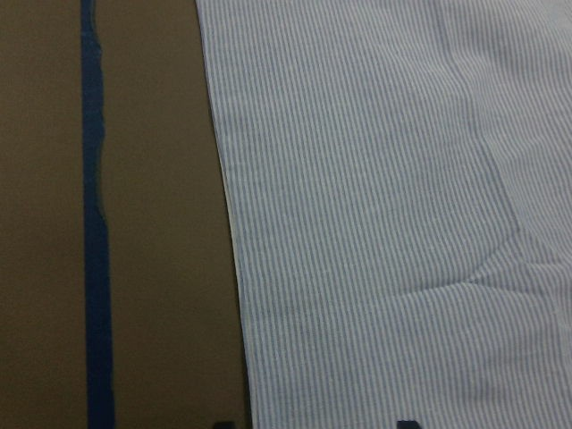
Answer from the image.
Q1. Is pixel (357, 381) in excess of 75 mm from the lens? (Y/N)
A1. Y.

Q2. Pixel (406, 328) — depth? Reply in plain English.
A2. I'd estimate 178 mm.

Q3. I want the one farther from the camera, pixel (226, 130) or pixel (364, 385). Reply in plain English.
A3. The farther one is pixel (226, 130).

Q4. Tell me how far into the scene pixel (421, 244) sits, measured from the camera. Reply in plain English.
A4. About 190 mm.

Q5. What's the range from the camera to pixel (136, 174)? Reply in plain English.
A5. 190 mm, roughly.

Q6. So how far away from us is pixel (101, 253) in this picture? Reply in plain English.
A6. 179 mm from the camera.

